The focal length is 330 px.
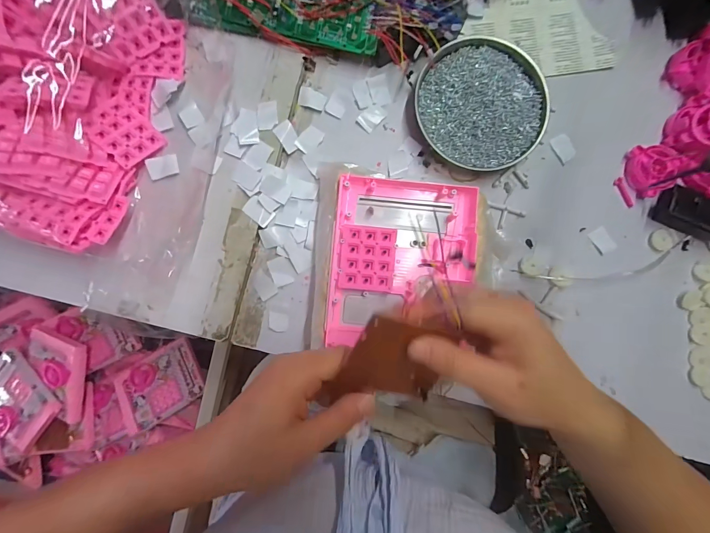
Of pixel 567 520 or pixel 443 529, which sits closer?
pixel 443 529

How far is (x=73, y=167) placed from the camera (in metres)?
0.286

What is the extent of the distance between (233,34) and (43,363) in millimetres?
689

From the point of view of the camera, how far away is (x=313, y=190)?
1.134 feet

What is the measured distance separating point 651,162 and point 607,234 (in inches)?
3.36

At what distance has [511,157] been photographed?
0.339 meters

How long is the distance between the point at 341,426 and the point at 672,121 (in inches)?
18.19

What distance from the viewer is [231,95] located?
13.36 inches

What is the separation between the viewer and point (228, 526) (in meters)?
0.245

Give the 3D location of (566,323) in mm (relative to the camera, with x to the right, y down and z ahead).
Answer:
(229, 61, 358)

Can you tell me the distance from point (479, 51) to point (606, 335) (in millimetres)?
329

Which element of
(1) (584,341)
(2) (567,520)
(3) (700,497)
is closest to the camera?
(3) (700,497)

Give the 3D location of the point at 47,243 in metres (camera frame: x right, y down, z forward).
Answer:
(-0.263, -0.020, 0.282)

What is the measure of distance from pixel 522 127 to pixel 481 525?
0.357 metres

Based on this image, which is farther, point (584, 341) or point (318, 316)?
point (584, 341)

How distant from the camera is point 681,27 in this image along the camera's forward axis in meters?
0.365

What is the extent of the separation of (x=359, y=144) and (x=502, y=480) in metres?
0.425

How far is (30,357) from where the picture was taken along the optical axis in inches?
25.17

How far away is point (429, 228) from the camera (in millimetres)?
321

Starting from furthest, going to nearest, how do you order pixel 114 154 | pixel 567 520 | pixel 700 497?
pixel 567 520 > pixel 114 154 > pixel 700 497

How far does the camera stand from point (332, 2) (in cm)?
32.3

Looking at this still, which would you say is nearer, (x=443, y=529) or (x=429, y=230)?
(x=443, y=529)

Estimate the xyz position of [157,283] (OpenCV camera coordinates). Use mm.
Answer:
(-193, 16, 323)
